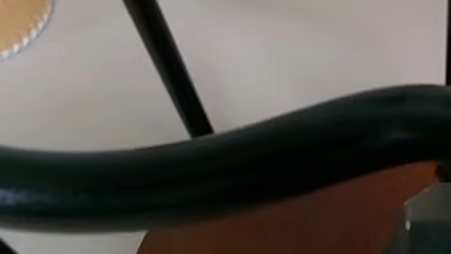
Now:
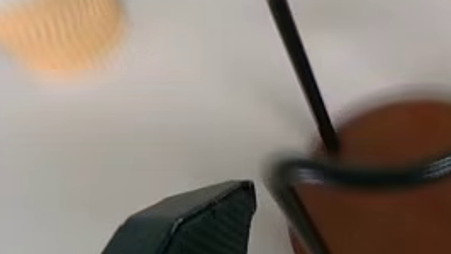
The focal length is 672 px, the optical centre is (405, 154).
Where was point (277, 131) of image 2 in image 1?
hidden
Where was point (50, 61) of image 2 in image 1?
out of view
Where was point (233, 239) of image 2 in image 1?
on the gripper
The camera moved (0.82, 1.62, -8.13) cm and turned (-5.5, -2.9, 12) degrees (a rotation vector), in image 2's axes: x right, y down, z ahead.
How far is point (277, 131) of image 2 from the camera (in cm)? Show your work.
In image 1: hidden, so can't triangulate
Depth ~ 29.1 cm
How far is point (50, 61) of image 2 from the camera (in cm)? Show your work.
In image 1: out of view, so can't triangulate
Depth ~ 29.9 cm
